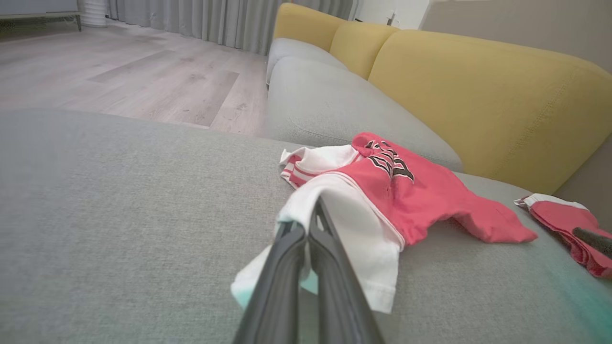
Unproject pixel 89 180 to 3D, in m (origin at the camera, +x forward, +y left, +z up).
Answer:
(0.202, 0.194, 0.001)

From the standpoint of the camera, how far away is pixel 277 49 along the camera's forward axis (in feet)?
5.901

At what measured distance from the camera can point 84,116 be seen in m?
0.306

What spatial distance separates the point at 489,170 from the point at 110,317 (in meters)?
0.847

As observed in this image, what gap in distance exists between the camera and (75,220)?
167 mm

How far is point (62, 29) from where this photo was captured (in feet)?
6.282

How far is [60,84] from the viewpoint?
110.0 cm

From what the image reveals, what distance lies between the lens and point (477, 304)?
19.5cm

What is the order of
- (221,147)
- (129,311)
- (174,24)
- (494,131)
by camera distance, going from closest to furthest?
(129,311)
(221,147)
(494,131)
(174,24)

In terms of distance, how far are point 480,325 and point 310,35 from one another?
277.1 cm

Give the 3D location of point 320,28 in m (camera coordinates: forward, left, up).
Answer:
(2.368, -0.154, 1.579)

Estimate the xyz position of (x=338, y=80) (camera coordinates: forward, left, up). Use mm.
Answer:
(1005, -141, 441)

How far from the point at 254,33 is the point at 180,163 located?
3.496m

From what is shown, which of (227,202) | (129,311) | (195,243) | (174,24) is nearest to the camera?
(129,311)

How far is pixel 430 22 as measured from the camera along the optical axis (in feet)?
4.860

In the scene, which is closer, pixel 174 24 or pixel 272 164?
pixel 272 164

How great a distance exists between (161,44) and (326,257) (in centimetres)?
301.6

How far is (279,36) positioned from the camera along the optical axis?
2442 mm

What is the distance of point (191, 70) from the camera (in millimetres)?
1807

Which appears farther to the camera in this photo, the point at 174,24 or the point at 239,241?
the point at 174,24

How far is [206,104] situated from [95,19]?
6.892 ft

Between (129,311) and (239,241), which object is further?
(239,241)

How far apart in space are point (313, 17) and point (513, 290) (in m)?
2.756
